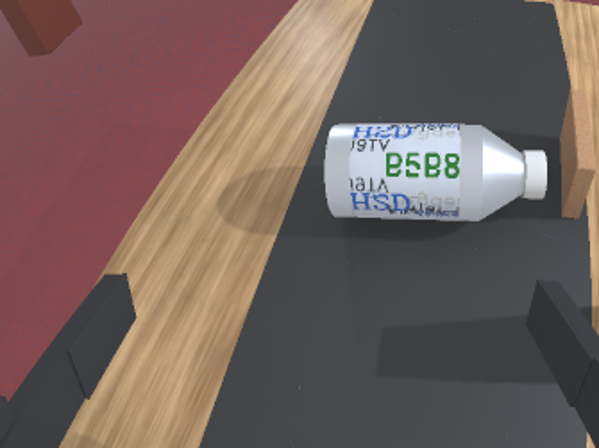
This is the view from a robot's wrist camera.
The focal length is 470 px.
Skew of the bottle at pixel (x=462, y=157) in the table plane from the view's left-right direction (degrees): 13
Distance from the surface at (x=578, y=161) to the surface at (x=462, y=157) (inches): 3
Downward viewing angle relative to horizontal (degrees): 51
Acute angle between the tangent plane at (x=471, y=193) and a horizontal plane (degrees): 66
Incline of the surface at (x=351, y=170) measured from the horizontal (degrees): 42
